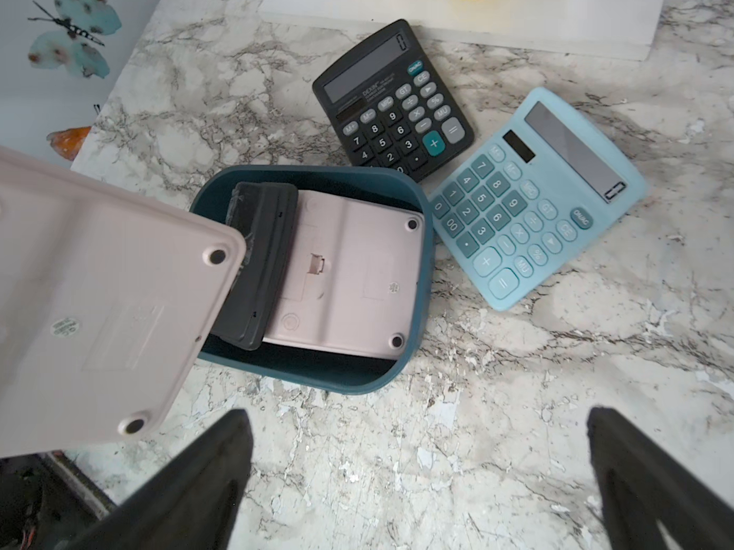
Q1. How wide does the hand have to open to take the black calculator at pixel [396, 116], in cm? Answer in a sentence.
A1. From the image, the width of the black calculator at pixel [396, 116] is estimated at 11.7 cm.

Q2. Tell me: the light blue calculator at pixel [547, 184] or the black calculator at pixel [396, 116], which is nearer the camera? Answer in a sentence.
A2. Of the light blue calculator at pixel [547, 184] and the black calculator at pixel [396, 116], the one in front from the camera's view is the light blue calculator.

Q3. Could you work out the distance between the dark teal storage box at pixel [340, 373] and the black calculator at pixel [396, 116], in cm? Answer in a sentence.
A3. Measured point to point, the dark teal storage box at pixel [340, 373] and the black calculator at pixel [396, 116] are 22.7 cm apart.

